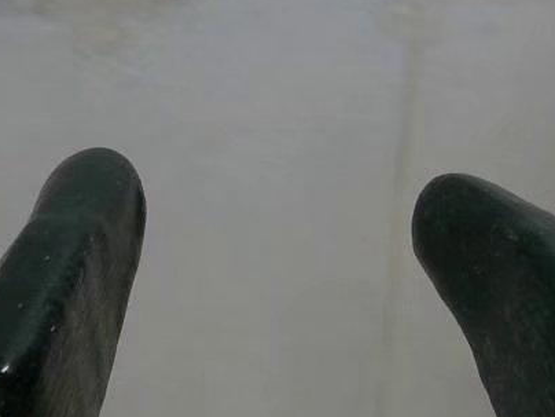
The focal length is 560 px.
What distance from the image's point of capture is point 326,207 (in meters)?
0.47

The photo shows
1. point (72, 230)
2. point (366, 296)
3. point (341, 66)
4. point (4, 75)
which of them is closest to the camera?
point (72, 230)

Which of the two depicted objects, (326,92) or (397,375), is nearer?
(326,92)

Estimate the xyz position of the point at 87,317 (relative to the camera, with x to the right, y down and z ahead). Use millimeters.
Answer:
(-23, 13, 68)

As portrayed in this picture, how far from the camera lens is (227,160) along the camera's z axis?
1.375 feet

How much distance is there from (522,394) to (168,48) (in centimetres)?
33.0

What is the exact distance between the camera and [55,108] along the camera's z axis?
36.0 cm

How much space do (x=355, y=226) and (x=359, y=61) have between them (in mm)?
149

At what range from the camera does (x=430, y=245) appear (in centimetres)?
10.6

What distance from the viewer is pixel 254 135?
16.35 inches

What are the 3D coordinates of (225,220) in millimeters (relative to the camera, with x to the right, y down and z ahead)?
(-41, 10, 448)

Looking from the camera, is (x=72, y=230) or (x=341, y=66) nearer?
(x=72, y=230)

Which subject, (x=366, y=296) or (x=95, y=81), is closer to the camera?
(x=95, y=81)

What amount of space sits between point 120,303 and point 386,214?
16.78 inches

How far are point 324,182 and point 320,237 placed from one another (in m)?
0.06

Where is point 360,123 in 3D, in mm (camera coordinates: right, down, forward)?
(64, -66, 440)

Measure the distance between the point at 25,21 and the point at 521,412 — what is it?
34.1cm

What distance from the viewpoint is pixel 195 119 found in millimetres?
394

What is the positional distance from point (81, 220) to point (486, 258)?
59 mm

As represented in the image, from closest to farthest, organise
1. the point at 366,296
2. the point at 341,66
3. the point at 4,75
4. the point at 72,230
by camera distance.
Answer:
the point at 72,230 < the point at 4,75 < the point at 341,66 < the point at 366,296

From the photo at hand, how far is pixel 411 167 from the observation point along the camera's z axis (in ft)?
1.57

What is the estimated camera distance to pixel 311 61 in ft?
1.31

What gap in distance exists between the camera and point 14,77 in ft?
1.12
